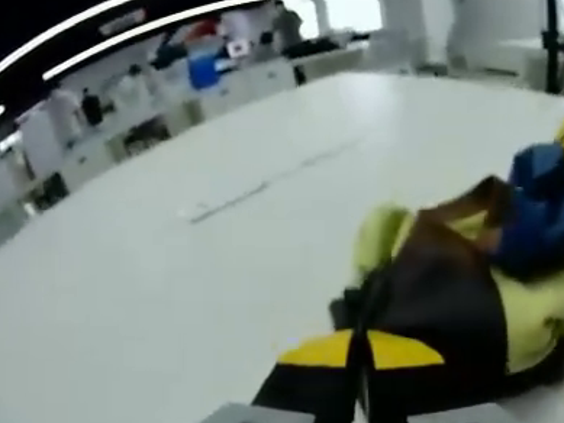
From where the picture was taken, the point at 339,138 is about 49 cm away.
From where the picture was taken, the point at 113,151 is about 203 cm away.
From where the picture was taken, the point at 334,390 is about 7 cm away.
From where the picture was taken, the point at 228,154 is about 58 cm away.
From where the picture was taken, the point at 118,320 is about 27 cm away.
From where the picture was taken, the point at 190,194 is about 47 cm away.
